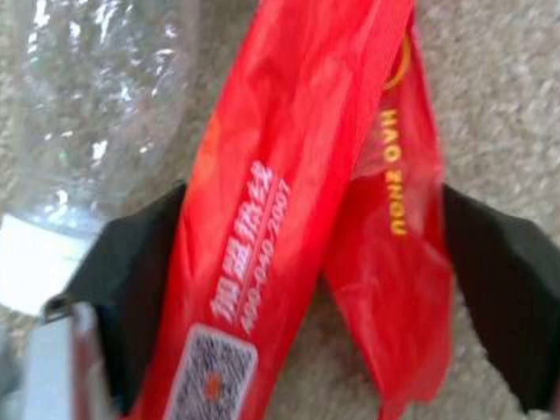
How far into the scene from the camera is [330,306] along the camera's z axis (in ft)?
0.40

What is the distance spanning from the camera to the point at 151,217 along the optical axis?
101mm

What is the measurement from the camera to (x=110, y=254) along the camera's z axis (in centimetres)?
9.0

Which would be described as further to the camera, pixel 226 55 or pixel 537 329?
pixel 226 55

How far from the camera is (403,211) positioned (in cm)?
10.8

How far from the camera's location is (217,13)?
12.7 cm

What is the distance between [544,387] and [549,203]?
5.0 centimetres

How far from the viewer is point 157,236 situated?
9.9 cm

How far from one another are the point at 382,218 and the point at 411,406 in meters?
0.05

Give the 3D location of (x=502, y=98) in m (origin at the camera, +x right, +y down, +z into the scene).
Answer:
(0.070, -0.026, 0.119)

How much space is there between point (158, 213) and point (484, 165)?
0.10 metres

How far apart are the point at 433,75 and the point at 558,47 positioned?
0.04m

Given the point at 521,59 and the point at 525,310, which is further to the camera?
the point at 521,59

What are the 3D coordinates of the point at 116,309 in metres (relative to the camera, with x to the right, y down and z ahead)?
(-0.034, 0.015, 0.079)

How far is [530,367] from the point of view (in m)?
0.09

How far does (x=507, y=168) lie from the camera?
0.12 m
